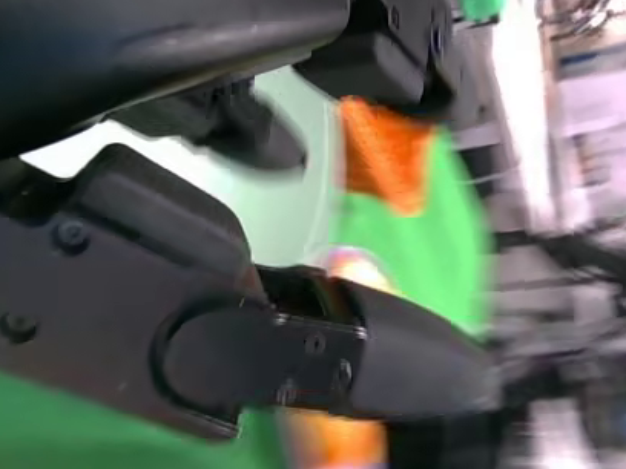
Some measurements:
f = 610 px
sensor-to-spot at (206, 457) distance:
36.8 centimeters
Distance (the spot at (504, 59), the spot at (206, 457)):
98.7 centimeters
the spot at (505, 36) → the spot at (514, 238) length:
95.4 centimeters
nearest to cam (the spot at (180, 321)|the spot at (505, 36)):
The spot at (180, 321)
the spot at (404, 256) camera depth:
63.9 centimeters
